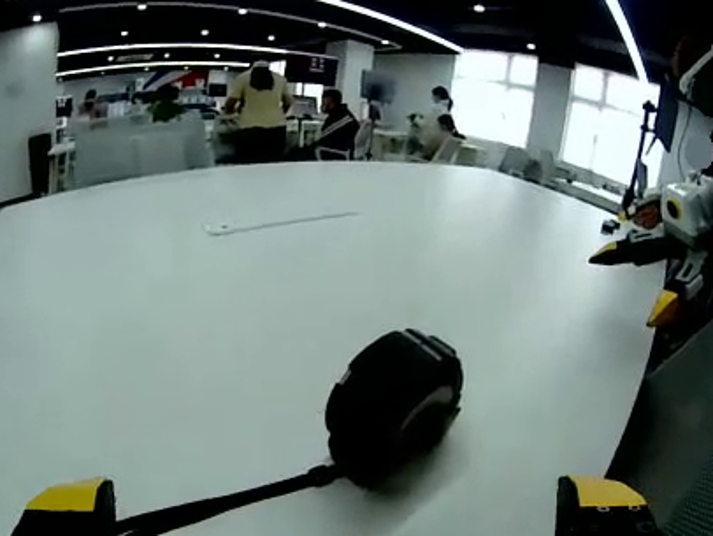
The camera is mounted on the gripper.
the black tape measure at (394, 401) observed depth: 0.18 metres
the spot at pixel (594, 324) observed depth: 0.42 metres
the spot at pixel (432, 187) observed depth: 1.08 metres
